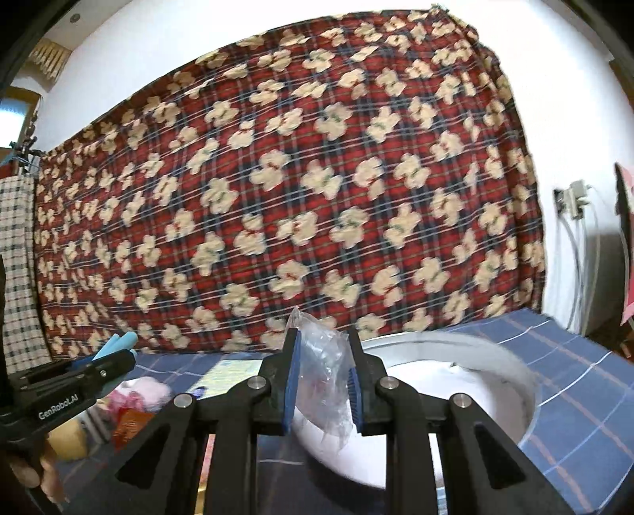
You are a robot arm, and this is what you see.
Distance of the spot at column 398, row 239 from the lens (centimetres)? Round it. Its depth is about 46 centimetres.
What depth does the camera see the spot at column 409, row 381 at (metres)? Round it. 0.31 metres.
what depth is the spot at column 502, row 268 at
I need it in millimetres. It's roughly 446 millimetres from the lens.
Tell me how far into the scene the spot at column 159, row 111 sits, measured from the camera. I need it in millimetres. 393 millimetres, roughly.
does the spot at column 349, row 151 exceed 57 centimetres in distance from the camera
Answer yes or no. no
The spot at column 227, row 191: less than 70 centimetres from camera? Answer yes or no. yes
